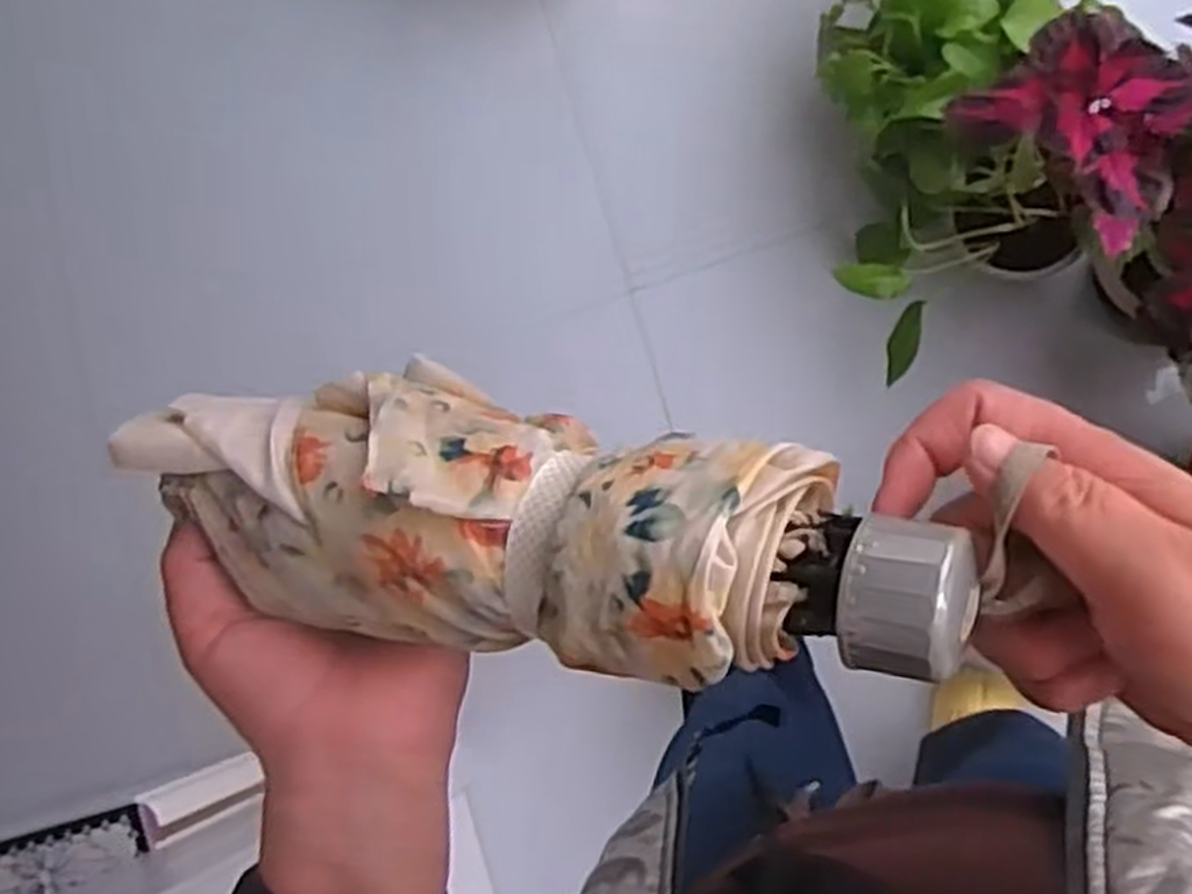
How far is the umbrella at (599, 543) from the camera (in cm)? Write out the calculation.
Opposite edges: (107, 440), (988, 598)
Actual span ≈ 24.5 cm
Span in pixels = sqrt((988 - 107)^2 + (598 - 440)^2) = 895 px
Focal length ≈ 1060 px
Distance from the camera = focal length * actual span / span in pixels = 1060 * 24.5 / 895 = 29.0 cm
